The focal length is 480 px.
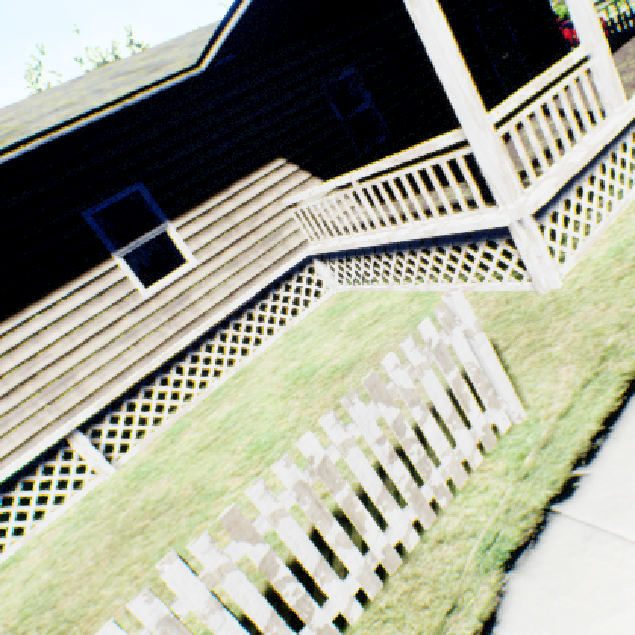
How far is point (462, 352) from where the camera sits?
363cm

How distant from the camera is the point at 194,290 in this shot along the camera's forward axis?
27.7ft

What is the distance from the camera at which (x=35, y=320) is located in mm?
7444

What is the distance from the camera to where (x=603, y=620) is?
2.41 meters

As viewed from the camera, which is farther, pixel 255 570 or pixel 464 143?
pixel 464 143

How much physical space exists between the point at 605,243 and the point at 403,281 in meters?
2.99

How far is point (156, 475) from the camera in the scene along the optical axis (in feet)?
23.3

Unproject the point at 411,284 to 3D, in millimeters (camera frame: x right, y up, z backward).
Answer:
(1500, 542, -7520)

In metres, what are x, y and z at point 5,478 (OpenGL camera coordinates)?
(-4.30, -2.20, -7.31)

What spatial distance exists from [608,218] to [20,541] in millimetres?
9277

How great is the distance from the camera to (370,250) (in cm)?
786

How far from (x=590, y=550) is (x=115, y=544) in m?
5.31

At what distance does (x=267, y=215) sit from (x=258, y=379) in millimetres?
3027

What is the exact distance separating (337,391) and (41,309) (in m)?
4.57

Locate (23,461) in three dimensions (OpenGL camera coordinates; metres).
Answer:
(-4.12, -2.00, -7.39)

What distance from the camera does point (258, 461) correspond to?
5850mm

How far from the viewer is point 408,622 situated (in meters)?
3.13

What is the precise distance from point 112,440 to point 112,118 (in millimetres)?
4979

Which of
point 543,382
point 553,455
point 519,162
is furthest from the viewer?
point 519,162

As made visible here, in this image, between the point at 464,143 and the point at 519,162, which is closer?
the point at 519,162

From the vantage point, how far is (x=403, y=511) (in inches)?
138

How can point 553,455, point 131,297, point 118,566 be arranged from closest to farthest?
point 553,455 < point 118,566 < point 131,297

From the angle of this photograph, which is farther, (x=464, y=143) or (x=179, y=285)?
(x=464, y=143)
